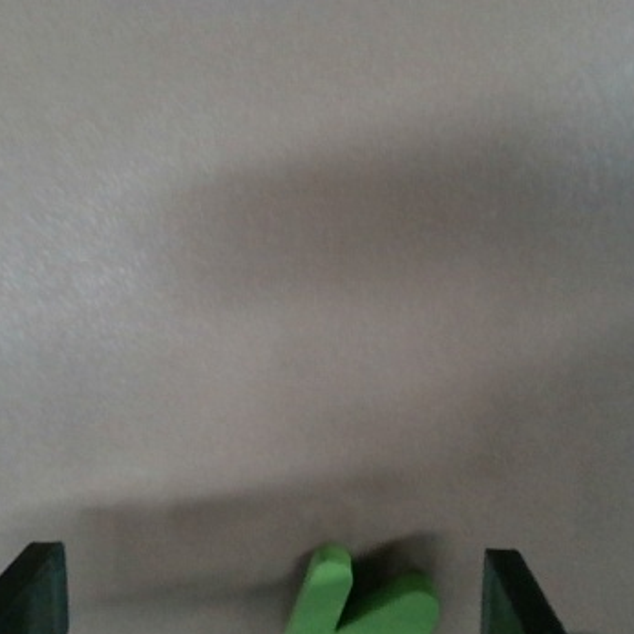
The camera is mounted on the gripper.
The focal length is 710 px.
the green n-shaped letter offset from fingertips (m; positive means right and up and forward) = +0.025, -0.008, -0.006
